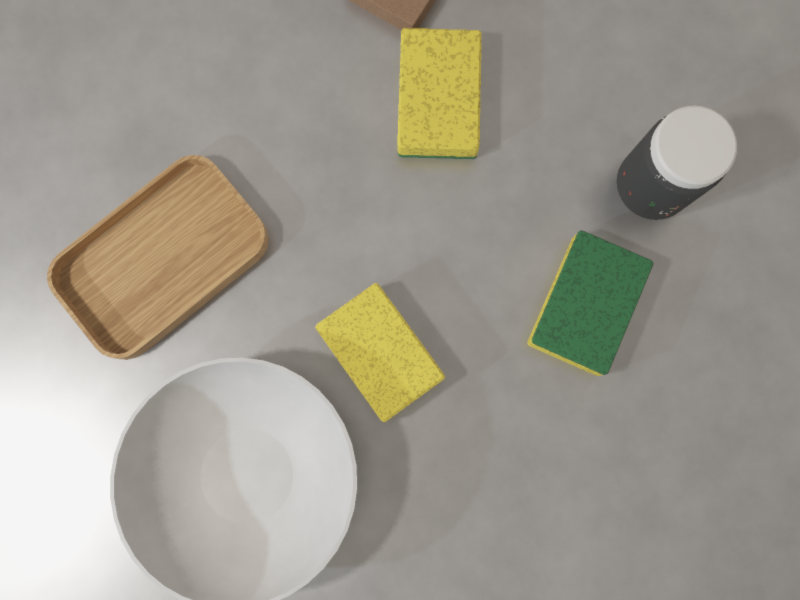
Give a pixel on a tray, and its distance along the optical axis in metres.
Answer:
(157, 258), 0.683 metres

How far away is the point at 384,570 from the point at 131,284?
1.037ft

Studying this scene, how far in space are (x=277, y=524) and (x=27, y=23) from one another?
48.9 cm

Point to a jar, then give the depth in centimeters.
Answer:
[677,162], 58.4 centimeters

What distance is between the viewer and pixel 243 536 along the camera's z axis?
650 millimetres

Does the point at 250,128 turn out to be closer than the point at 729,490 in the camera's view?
No

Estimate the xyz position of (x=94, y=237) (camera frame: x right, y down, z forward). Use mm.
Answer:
(-257, -53, 681)

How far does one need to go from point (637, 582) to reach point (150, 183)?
51.5cm

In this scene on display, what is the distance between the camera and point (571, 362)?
0.657 m

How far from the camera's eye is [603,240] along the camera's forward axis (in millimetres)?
657

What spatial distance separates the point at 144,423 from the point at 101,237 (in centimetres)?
16.9

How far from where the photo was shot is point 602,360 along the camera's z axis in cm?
64.4

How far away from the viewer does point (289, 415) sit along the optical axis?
656 mm

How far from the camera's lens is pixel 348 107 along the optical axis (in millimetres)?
703

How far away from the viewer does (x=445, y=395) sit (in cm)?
66.9

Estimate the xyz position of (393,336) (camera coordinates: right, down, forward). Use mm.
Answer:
(-5, 29, 647)

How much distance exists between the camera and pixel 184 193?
691 mm
